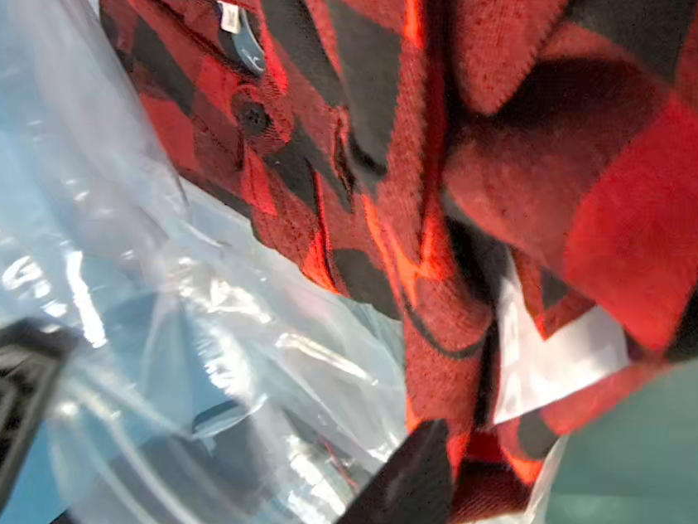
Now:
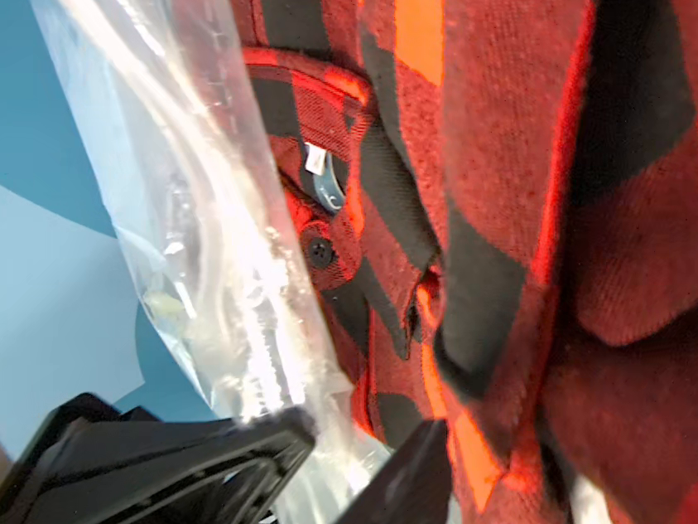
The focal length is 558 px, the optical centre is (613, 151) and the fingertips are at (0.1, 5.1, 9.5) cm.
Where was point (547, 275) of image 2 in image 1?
[420, 38]
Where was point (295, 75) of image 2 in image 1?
out of view
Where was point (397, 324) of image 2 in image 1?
[333, 174]
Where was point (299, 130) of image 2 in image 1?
out of view
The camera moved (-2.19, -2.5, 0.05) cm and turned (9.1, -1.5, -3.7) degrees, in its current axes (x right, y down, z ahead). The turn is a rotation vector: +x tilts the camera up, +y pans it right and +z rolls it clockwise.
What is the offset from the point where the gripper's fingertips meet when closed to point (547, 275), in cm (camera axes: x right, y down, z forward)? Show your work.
Match in image 1: (420, 38)
Lens distortion: small, but non-square pixels can throw off triangulation
Depth by eye ≈ 9.5 cm
Right of the camera = (x − centre x) × depth ÷ focal length = (547 − 613) × 9.5 ÷ 558 = -1.1 cm
Down from the camera = (y − centre y) × depth ÷ focal length = (275 − 151) × 9.5 ÷ 558 = 2.1 cm
Offset = (right, down, depth) − fingertips = (-1.1, 2.1, 9.5) − (0.1, 5.1, 9.5) = (-1.2, -3.0, 0.0) cm
Between the fingers? no
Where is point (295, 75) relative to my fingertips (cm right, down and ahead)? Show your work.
Match in image 1: out of view, so can't triangulate
Depth by eye ≈ 19.9 cm
Right of the camera ≈ -11.4 cm
Down from the camera ≈ -2.5 cm
Offset = (right, down, depth) − fingertips = (-11.4, -2.5, 19.9) − (0.1, 5.1, 9.5) = (-11.5, -7.6, 10.4) cm
Between the fingers? no
